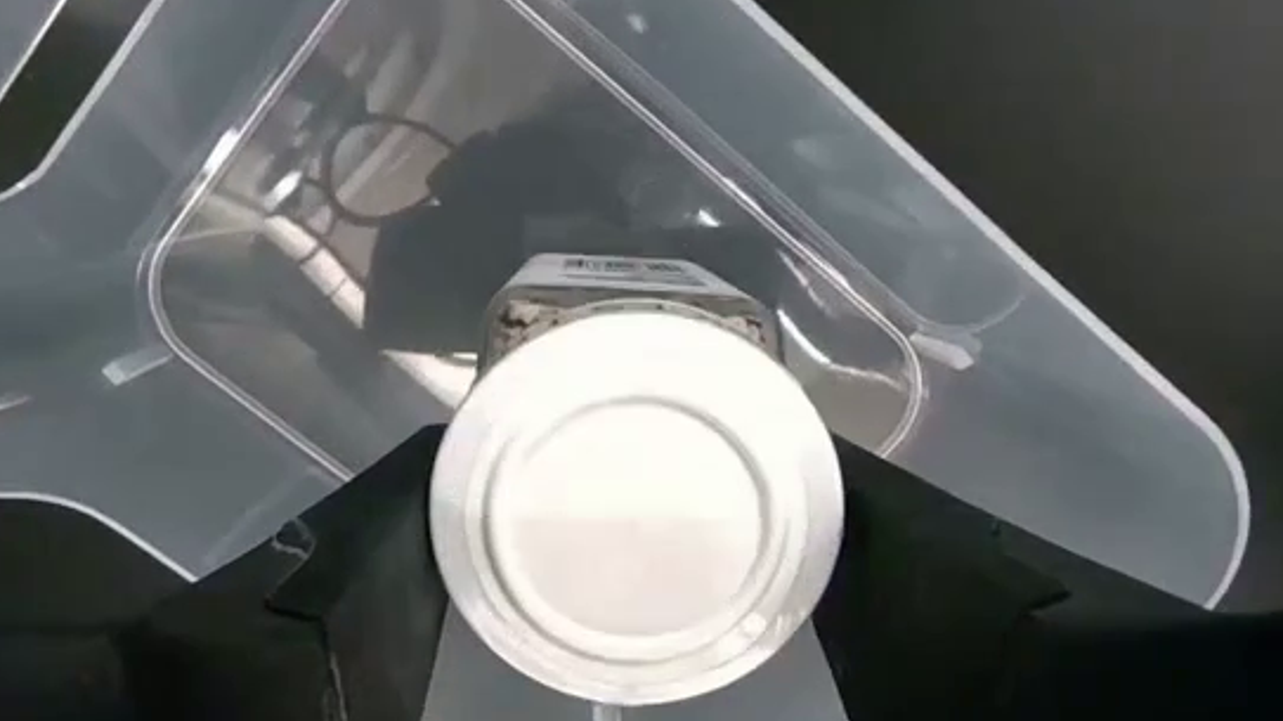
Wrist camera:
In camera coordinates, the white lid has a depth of 8.2 cm.
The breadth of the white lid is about 4.4 cm.
